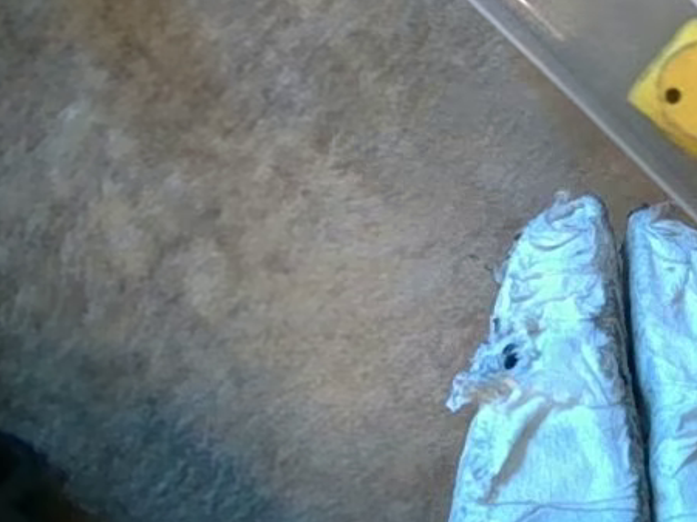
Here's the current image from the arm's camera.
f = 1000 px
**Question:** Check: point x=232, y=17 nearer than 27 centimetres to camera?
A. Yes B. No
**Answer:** B.

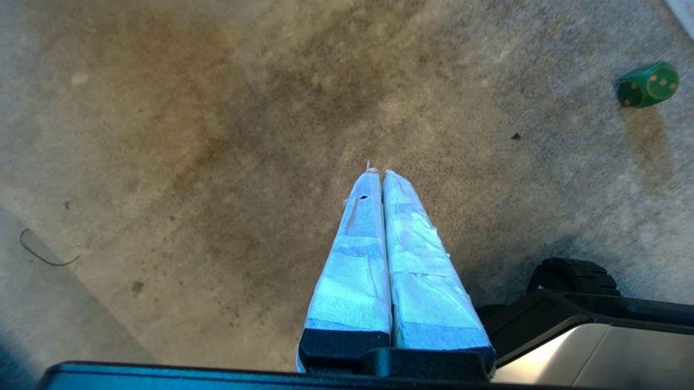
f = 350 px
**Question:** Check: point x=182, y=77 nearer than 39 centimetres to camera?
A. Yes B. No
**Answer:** B.

